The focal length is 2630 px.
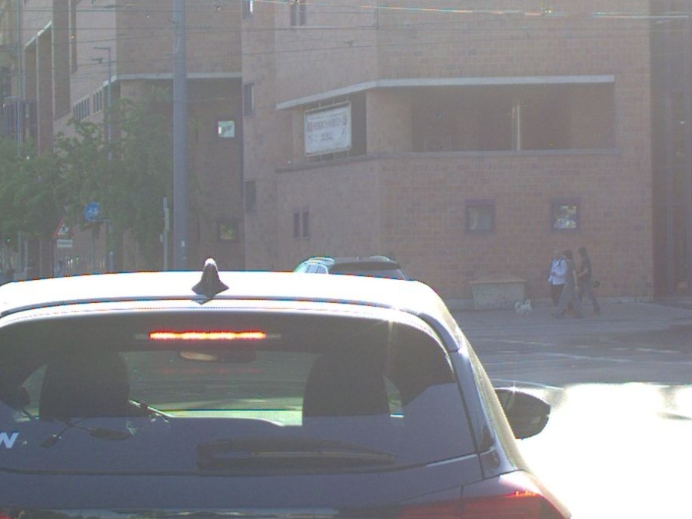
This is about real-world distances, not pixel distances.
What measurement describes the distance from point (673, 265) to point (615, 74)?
5.63m

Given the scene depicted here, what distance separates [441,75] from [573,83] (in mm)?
4323

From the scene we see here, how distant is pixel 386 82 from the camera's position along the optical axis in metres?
76.3

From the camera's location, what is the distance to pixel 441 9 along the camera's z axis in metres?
74.7

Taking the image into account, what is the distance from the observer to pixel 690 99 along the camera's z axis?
246ft

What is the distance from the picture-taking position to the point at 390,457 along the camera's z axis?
5305 mm

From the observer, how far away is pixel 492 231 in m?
74.7

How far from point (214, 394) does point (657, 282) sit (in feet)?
228

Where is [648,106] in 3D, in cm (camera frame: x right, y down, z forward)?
(856, -428, 7448)

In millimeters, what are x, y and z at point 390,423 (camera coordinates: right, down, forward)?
(96, 346, 5604)

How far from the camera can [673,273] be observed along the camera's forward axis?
244 ft

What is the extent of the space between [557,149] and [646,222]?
324 centimetres

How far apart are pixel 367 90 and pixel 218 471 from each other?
73.1 metres

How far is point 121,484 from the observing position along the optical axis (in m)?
5.42

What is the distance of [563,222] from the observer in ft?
245

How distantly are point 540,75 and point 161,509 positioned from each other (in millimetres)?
69733

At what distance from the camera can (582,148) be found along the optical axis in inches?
2933

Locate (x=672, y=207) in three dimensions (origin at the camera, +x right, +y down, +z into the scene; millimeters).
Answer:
(9227, -1450, 74458)
